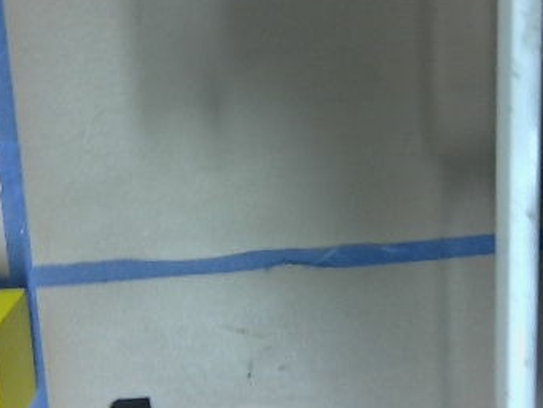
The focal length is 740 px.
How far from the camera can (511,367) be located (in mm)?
189

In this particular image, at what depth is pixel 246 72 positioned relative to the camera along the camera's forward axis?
12.34 inches

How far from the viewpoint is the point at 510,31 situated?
16.6 cm

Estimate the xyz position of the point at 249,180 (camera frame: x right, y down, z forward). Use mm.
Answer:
(-10, -10, 325)

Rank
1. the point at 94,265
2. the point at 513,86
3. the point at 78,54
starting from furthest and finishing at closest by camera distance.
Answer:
the point at 94,265 → the point at 78,54 → the point at 513,86

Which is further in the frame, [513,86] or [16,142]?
[16,142]

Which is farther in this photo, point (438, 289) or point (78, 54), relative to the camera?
point (438, 289)

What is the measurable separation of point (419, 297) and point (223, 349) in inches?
3.66

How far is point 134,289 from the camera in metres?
0.334

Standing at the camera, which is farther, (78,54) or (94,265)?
(94,265)

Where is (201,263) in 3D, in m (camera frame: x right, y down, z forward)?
(-0.031, 0.026, 0.333)

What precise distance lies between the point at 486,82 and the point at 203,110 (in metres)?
0.126

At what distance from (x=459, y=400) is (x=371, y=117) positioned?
0.144 m

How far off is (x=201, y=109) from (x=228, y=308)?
0.298ft

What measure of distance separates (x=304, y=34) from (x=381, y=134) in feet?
0.182

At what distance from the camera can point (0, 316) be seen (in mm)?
301

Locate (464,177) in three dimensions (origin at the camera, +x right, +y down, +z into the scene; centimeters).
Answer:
(8.7, -1.2, 33.0)

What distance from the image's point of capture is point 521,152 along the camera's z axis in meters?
0.173

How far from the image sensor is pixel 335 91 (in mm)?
318

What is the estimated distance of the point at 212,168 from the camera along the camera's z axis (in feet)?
1.059

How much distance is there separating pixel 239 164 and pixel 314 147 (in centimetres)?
3.4

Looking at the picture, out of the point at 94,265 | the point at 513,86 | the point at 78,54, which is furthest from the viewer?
the point at 94,265

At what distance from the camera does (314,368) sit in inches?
13.71
